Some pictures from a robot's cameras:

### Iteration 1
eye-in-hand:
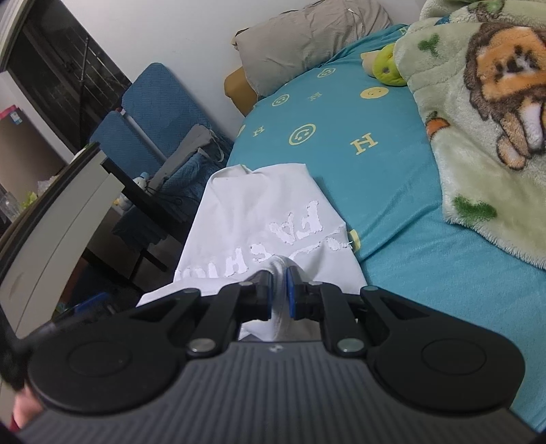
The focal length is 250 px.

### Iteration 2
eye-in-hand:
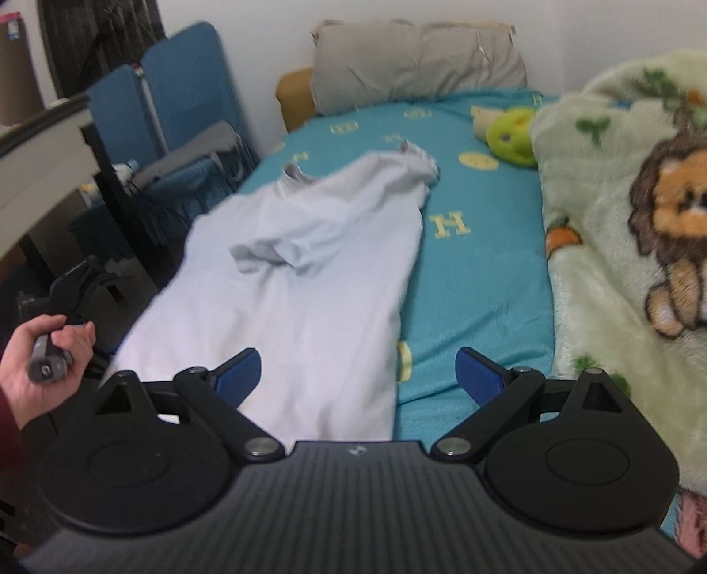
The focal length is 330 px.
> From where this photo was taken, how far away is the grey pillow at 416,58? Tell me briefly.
About 81.9 cm.
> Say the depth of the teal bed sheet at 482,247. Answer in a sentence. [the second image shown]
I'd estimate 33.1 cm.
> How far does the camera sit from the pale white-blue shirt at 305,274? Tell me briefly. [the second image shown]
Looks like 33.7 cm.
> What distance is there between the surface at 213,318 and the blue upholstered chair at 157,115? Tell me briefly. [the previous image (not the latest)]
Roughly 146.6 cm.
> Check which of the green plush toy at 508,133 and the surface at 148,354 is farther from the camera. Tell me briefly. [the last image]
Probably the green plush toy at 508,133.
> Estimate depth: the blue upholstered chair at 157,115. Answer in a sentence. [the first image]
The depth is 124.7 cm.
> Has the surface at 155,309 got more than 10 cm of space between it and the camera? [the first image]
no
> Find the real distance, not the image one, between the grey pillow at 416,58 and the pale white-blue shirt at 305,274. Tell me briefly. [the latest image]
Straight line: 83.7 cm.
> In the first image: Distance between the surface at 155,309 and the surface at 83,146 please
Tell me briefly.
Roughly 214.2 cm.
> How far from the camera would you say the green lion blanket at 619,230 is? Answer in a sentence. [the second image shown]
The green lion blanket at 619,230 sits about 22.5 cm away.
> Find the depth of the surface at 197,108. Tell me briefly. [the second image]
Depth: 107.4 cm.
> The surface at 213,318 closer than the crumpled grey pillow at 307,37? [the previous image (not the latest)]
yes
